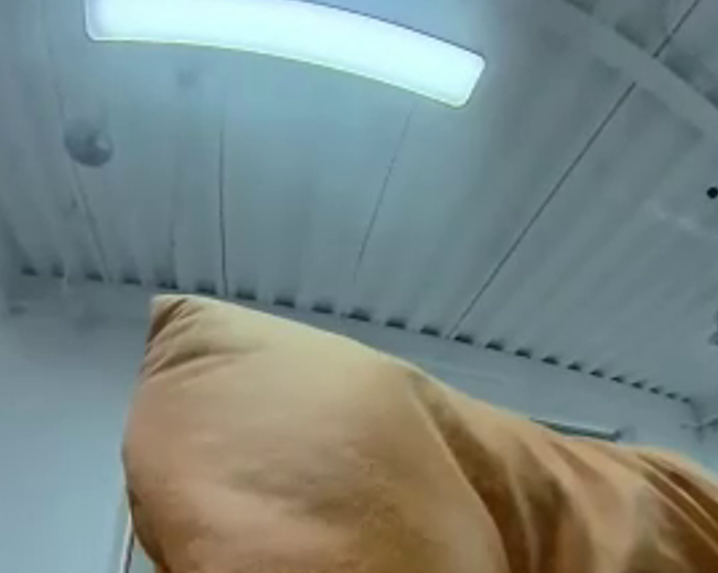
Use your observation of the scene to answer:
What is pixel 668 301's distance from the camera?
2.165 metres

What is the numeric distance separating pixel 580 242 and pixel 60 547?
9.691ft

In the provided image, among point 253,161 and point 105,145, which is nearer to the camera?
point 105,145

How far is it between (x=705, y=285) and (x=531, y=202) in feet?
4.212

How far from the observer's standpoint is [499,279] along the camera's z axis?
88.59 inches

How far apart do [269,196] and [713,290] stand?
2552mm

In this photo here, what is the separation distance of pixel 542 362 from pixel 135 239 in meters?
2.718

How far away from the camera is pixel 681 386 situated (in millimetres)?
2805

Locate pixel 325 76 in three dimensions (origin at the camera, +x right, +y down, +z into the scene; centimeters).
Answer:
(-13.1, -79.5, 158.4)

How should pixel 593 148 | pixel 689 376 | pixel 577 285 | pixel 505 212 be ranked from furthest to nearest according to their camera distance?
pixel 689 376 → pixel 577 285 → pixel 505 212 → pixel 593 148

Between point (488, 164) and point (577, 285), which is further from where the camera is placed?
point (577, 285)

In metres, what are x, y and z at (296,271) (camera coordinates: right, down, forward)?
(-0.345, -0.087, 2.327)

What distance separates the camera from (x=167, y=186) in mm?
1948

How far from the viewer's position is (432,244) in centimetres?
213.2

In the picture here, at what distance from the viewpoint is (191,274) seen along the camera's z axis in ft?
7.765

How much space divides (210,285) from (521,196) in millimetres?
1736

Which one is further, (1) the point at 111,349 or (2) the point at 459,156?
(1) the point at 111,349

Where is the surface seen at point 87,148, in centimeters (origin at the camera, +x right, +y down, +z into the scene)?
(-92.3, -53.4, 136.6)

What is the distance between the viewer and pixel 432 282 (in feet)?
7.594

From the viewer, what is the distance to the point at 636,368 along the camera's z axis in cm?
269.4

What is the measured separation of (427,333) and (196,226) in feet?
4.922

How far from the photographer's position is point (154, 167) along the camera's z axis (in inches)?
73.82

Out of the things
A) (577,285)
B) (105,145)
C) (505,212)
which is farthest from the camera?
(577,285)
